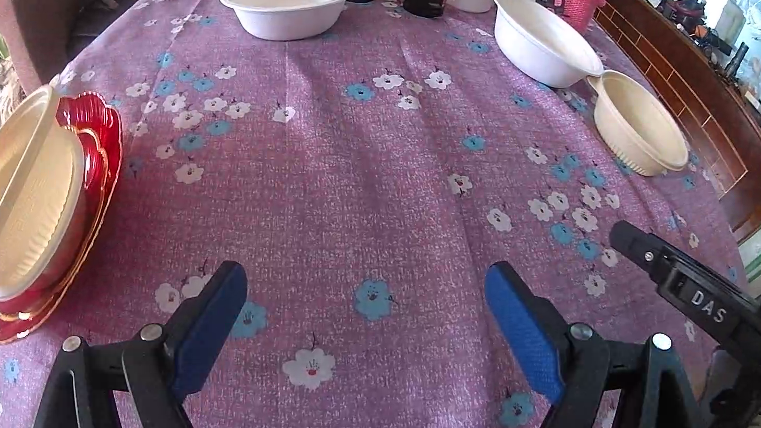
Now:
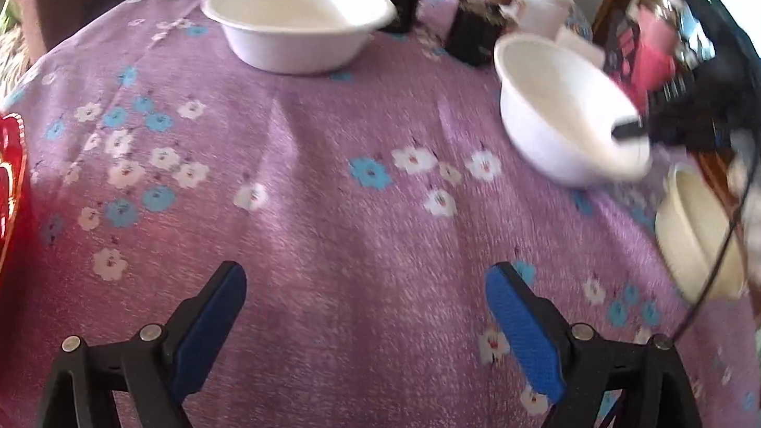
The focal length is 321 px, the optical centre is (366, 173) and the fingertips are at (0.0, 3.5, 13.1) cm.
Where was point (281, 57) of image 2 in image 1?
[285, 28]
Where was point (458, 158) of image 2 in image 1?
[419, 77]
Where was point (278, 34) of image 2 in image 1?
[280, 12]
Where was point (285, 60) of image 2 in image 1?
[288, 30]
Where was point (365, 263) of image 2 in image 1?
[364, 140]
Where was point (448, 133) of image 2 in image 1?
[410, 63]
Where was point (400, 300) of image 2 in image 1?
[390, 158]
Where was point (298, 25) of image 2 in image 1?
[293, 4]
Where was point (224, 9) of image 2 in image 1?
out of view
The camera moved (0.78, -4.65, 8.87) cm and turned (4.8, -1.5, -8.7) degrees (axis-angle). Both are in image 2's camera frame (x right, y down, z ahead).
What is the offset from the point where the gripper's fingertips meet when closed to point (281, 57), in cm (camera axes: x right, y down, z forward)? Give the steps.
In image 1: (285, 28)
Lens distortion: large, but it has little effect on this depth
Without the rotation = (285, 28) rotated by (-4.8, 1.5, 8.7) degrees = (316, 50)
Shift in x = 316 - 281 = 35 px
Pixels from centre = 316 - 366 = -50 px
Depth = (focal length × move right - pixels from centre × move ahead) / shift = (321 × 0.78 - (-50) × 8.87) / 35 = (250.38 - (-443.5)) / 35 = 693.88 / 35 = 19.8 cm
Right of the camera ≈ -5.6 cm
Down from the camera ≈ -7.7 cm
Offset = (right, down, depth) - fingertips = (-5.6, -7.7, 19.8) - (0.0, 3.5, 13.1) = (-5.6, -11.2, 6.7) cm
Is that point where the fingertips would close? no
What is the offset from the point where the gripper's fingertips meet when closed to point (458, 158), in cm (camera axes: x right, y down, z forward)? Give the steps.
In image 1: (419, 77)
Lens distortion: too large to triangulate
Estimated depth ≈ 20.2 cm
Right of the camera = (x - centre x) × depth / focal length = (458 - 366) × 20.2 / 321 = 5.8 cm
Down from the camera = (y - centre y) × depth / focal length = (158 - 173) × 20.2 / 321 = -0.9 cm
Offset = (right, down, depth) - fingertips = (5.8, -0.9, 20.2) - (0.0, 3.5, 13.1) = (5.8, -4.4, 7.1) cm
Is that point where the fingertips would close? no
